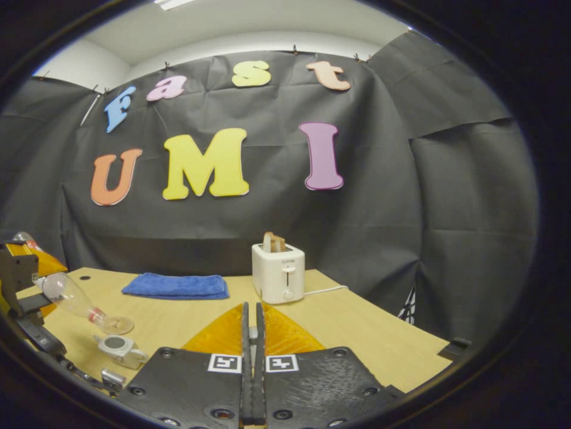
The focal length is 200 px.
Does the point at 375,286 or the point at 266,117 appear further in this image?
the point at 266,117

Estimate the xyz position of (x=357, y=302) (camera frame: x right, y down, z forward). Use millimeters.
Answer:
(206, 266, 452)

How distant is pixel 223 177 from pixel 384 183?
0.62 meters

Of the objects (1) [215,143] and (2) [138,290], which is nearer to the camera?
(2) [138,290]

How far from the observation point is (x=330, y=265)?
72.6cm

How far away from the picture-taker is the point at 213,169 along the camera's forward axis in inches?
27.06

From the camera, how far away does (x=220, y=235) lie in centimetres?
66.9

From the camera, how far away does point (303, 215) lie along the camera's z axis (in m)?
0.71

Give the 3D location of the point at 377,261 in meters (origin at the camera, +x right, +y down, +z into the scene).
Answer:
(0.361, 0.200, 0.662)

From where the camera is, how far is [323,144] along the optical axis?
0.68 meters

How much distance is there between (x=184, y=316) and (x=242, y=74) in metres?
1.21

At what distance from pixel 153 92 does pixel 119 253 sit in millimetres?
1022

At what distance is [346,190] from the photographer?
0.69 m

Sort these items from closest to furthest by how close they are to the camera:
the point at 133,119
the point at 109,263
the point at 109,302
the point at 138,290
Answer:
the point at 109,302, the point at 138,290, the point at 109,263, the point at 133,119

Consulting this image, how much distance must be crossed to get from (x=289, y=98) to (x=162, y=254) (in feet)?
3.09

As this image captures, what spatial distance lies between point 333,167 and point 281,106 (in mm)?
392

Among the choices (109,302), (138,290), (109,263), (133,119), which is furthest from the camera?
(133,119)

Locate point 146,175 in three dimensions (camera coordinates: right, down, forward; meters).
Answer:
(-0.572, -0.193, 0.636)

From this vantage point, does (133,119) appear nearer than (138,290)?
No

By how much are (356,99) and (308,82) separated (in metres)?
0.26

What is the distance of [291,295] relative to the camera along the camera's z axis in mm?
473

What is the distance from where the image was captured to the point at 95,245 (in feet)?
1.83

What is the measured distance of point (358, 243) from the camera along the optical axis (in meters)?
0.69
